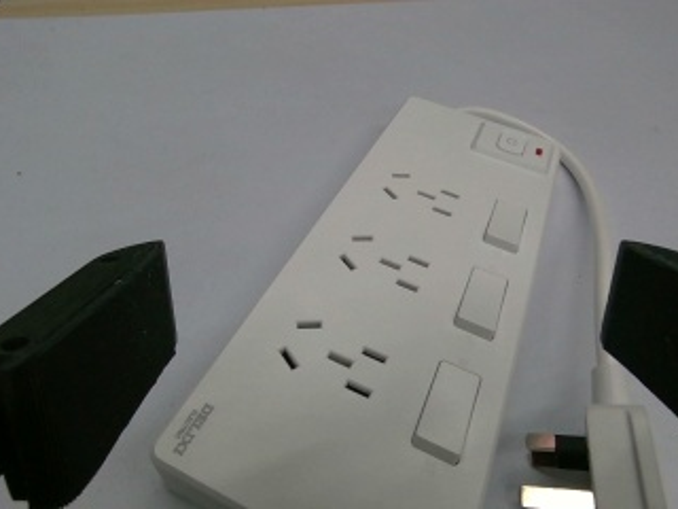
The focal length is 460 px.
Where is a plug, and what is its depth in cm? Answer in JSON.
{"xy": [617, 454], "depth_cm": 12.6}
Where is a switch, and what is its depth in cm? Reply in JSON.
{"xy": [443, 423], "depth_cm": 13.5}
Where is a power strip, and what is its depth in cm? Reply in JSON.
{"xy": [340, 414], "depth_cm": 13.4}
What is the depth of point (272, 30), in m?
0.340
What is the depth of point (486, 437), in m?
0.134
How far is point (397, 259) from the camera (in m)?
0.175
